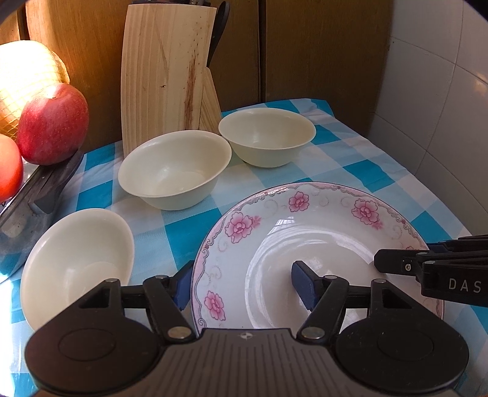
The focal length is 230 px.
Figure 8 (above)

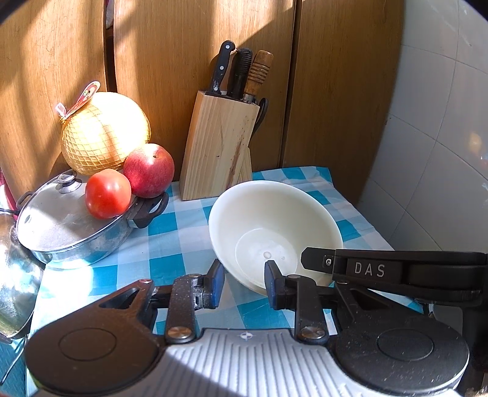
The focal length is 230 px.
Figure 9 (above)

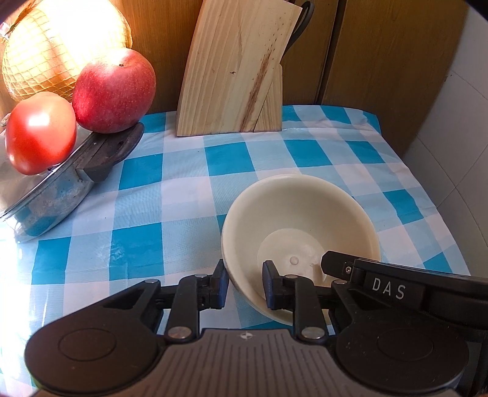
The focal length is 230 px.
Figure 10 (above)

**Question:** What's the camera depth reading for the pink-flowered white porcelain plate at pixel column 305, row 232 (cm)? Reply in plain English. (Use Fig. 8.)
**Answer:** 18.1 centimeters or so.

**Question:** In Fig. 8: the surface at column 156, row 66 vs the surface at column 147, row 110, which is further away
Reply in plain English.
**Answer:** The surface at column 147, row 110 is more distant.

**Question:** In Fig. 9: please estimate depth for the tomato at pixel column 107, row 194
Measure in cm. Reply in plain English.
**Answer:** Around 25.1 centimeters.

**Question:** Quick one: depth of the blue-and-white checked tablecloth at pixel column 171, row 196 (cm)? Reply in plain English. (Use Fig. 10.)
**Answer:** Looks like 24.0 centimeters.

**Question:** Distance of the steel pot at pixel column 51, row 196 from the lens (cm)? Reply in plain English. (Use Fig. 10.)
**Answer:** It's about 15.3 centimeters away.

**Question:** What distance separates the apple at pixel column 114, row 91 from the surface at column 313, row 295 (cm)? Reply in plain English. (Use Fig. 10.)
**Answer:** I get 19.8 centimeters.

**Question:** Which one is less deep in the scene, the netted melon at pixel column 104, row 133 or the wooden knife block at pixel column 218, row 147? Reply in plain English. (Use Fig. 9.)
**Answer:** Going with the netted melon.

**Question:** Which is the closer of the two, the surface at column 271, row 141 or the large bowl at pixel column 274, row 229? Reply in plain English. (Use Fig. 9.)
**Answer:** Going with the large bowl at pixel column 274, row 229.

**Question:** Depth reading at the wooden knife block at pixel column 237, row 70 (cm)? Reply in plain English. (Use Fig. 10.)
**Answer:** It's roughly 24.3 centimeters from the lens.

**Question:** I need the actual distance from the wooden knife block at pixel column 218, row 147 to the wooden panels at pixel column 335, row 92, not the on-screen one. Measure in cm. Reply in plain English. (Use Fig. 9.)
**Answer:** My estimate is 34.2 centimeters.

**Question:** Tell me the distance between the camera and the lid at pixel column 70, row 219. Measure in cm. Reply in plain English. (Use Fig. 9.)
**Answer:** 26.1 centimeters from the camera.

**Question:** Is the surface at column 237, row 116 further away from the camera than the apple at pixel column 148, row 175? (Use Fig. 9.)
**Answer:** Yes.

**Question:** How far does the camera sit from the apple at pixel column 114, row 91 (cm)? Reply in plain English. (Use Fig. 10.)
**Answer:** Around 14.5 centimeters.

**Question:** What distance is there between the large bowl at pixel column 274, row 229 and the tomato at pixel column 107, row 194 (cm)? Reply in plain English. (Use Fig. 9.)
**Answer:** 21.0 centimeters or so.

